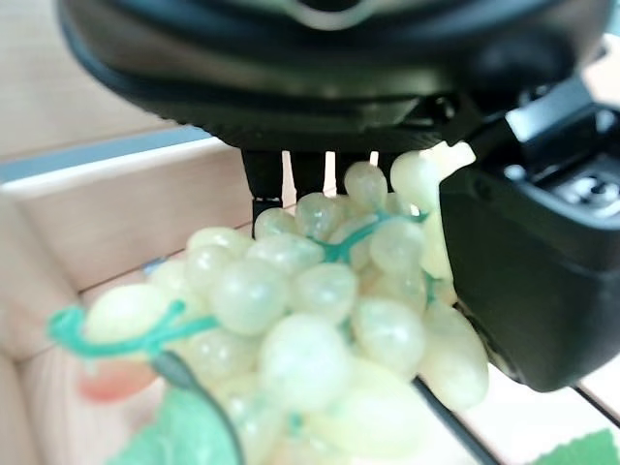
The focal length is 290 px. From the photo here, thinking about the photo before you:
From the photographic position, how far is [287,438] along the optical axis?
0.276 ft

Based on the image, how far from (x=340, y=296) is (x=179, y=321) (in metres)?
0.049

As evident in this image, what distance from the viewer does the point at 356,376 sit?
89mm

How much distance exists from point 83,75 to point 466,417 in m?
0.232

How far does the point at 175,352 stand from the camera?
0.279 feet

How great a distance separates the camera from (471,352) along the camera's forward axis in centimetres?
9.0

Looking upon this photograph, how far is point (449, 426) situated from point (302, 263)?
0.091 m

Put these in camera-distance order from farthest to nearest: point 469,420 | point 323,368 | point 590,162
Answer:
point 469,420, point 323,368, point 590,162

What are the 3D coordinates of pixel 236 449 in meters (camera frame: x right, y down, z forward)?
(-0.025, 0.057, 0.081)

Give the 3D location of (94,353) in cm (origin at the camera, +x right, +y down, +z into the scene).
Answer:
(-6.9, 3.3, 8.7)

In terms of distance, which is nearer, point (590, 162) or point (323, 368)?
point (590, 162)

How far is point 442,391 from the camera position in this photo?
9.1 cm

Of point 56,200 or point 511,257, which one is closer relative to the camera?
point 511,257

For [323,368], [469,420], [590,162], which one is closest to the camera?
[590,162]

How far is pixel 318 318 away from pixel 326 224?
38 millimetres

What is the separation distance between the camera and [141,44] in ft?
0.153

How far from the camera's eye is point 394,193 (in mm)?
110

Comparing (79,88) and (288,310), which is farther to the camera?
(79,88)

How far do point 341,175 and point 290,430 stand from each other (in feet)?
0.294

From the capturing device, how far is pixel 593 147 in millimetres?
61

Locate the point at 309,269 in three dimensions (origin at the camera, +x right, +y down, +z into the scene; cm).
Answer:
(-0.6, 0.9, 9.6)

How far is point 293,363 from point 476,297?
0.176ft

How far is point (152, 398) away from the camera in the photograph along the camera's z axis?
12.6 cm
